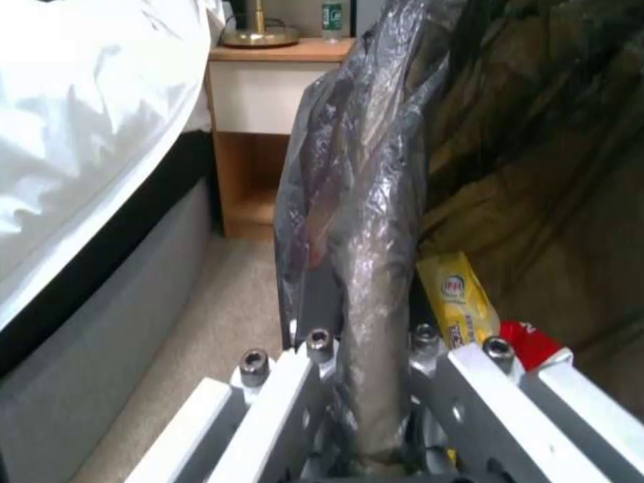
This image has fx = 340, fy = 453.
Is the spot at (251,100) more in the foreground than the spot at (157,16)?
No
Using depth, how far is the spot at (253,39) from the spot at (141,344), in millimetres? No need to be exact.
637
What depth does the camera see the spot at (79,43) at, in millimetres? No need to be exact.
467
